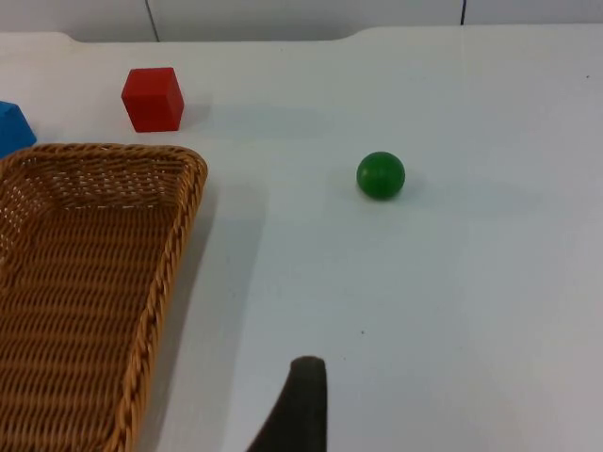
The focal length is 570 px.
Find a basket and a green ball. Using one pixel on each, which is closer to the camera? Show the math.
Basket: at (180, 217), depth: about 45.9 cm
Green ball: at (382, 175), depth: about 51.5 cm
Depths: 45.9 < 51.5
Answer: basket
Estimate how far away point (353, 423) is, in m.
0.402
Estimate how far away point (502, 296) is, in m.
0.459
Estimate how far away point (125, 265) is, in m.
0.492
